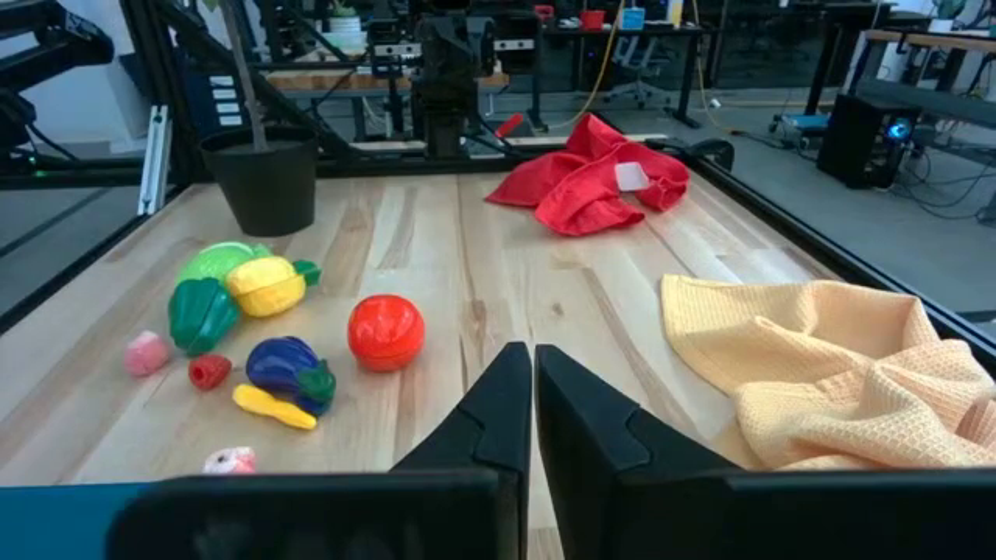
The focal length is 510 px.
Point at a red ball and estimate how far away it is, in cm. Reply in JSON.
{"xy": [385, 333], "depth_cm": 34.6}
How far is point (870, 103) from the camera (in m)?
2.980
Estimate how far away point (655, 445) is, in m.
0.065
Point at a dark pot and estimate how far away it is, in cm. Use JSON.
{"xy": [265, 179], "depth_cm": 51.5}
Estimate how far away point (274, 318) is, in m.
0.419
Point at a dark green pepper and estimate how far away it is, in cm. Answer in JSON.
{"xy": [203, 302], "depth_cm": 36.9}
